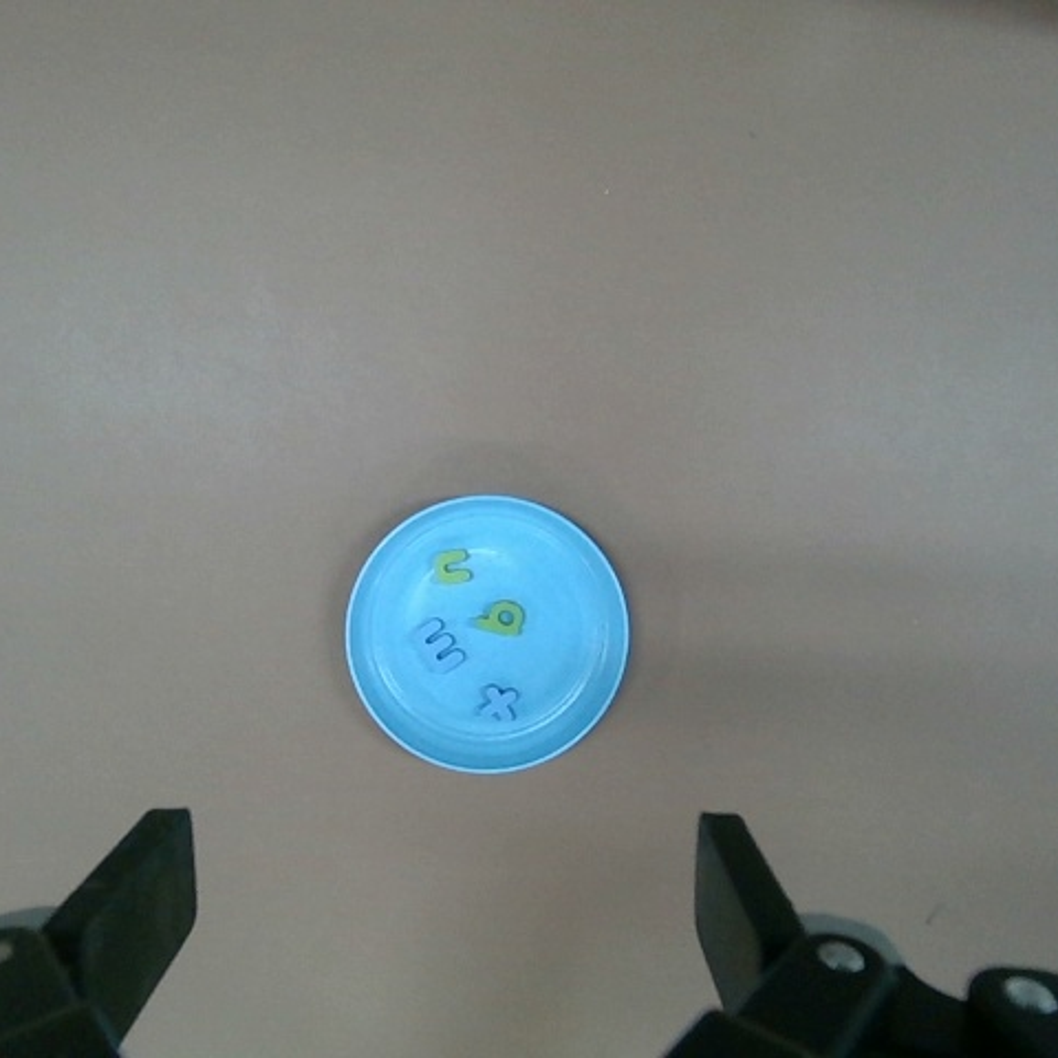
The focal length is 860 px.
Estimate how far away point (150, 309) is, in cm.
59.9
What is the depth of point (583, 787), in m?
0.64
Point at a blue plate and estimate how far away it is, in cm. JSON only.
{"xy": [488, 611], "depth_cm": 62.3}
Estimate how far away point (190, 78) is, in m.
0.58
